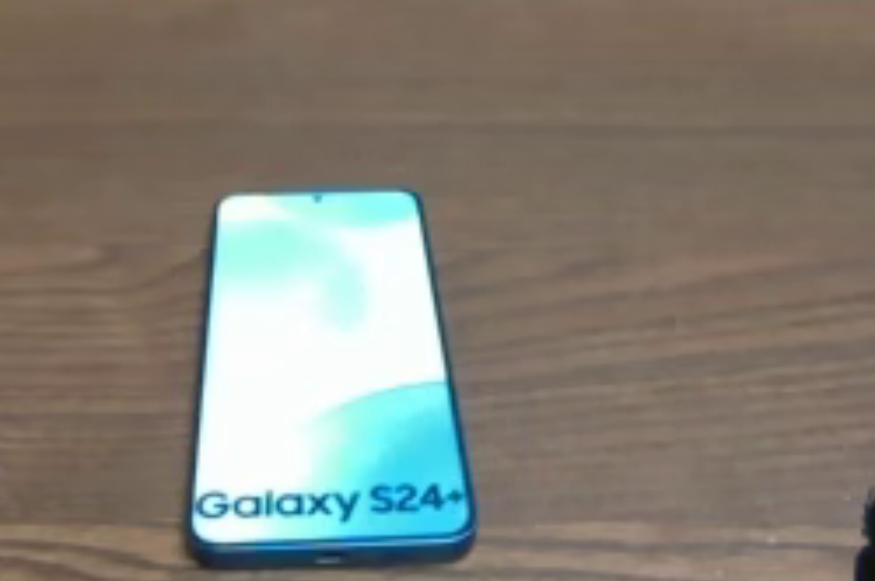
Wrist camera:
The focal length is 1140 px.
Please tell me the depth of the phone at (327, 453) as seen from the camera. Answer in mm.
309 millimeters or so.
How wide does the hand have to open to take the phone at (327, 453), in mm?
roughly 73 millimeters
